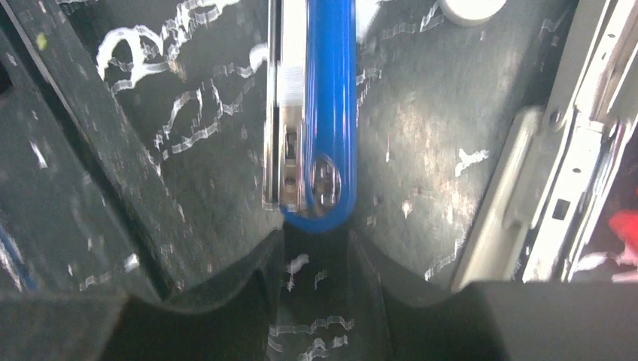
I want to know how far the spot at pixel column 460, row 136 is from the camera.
0.145 meters
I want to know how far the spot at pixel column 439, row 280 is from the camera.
0.150 meters
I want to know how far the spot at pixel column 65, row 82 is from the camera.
0.185 meters
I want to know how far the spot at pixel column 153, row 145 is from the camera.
0.163 meters
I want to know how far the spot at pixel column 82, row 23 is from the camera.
0.163 meters
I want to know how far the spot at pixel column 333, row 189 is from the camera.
0.141 meters
